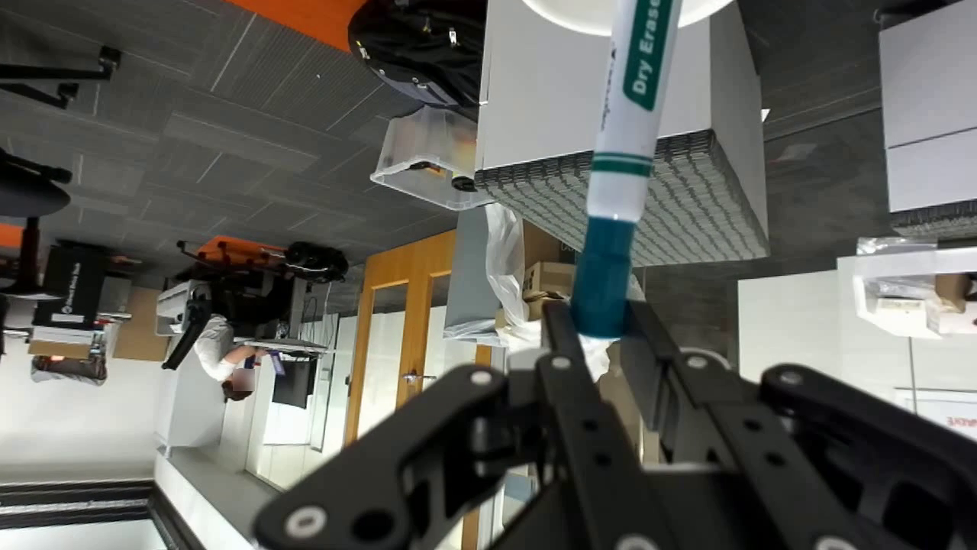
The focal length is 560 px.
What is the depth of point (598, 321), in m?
0.16
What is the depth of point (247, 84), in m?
2.01
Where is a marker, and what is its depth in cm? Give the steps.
Location: (622, 175)
Edge pixels: (591, 162), (651, 171)
Span in the image = √((651 - 591)² + (171 - 162)²) = 61 px
Actual span ≈ 1.7 cm
Depth = focal length · actual span / span in the image = 560 · 1.7 / 61 = 15.6 cm
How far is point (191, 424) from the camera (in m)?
7.01
